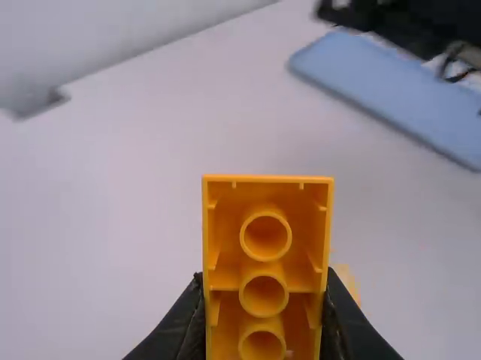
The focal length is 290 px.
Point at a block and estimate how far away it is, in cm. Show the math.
Pixel: (267, 223)
Endpoints: (203, 267), (327, 267)
Apparent span = 327 - 203 = 124 px
Real span ≈ 3.3 cm
Depth = focal length × real span / apparent span = 290 × 3.3 / 124 = 7.7 cm
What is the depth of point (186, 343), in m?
0.061
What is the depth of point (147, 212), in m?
0.295
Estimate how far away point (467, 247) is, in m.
0.355
